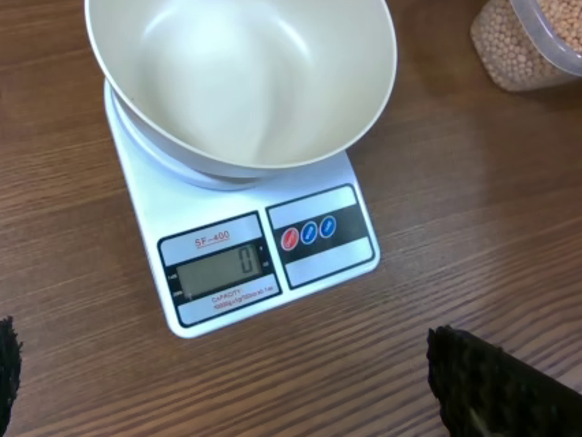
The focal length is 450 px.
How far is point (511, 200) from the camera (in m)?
0.363
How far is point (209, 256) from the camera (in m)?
0.273
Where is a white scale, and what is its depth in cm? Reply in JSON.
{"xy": [253, 246], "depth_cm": 28.1}
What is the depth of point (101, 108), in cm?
30.4
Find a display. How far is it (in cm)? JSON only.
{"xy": [226, 268], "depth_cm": 27.4}
